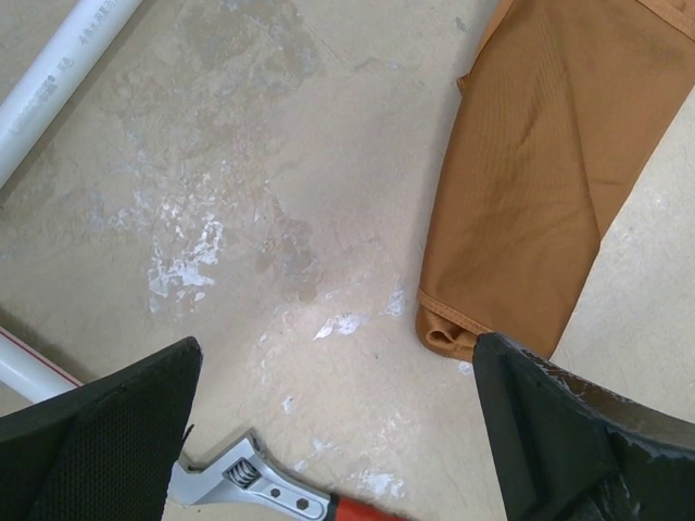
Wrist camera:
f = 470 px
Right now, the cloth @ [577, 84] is 247 millimetres from the gripper tips.
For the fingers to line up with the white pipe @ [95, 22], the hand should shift 159 millimetres to the left.
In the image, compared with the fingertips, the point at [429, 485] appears lower.
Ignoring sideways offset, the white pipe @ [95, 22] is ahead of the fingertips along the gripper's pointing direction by 217 millimetres.
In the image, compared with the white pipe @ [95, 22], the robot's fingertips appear lower.
